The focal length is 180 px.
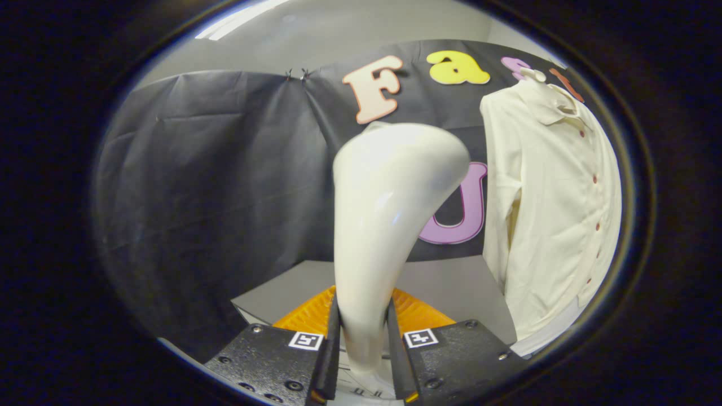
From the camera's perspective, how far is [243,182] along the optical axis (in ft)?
1.715

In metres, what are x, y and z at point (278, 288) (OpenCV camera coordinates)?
(-0.224, 0.231, 0.399)

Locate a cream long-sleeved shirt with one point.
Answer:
(555, 203)

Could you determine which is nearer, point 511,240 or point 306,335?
point 306,335

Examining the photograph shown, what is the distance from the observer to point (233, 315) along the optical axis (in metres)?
0.452

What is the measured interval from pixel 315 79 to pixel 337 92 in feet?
0.633

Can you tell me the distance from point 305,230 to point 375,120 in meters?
0.520

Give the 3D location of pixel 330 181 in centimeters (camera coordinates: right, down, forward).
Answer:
(-13.3, -12.7, 69.7)

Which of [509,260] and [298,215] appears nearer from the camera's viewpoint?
[509,260]

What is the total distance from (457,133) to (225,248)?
869 mm

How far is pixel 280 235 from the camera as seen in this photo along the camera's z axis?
59.0 cm

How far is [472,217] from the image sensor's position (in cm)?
53.9

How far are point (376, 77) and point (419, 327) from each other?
2.655ft

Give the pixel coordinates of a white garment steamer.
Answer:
[383,225]

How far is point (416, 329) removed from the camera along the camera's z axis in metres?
0.074

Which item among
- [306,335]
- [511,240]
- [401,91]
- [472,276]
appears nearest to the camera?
[306,335]

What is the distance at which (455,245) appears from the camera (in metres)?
0.590

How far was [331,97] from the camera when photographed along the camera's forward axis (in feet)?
2.097

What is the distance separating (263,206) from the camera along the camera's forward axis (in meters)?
0.560
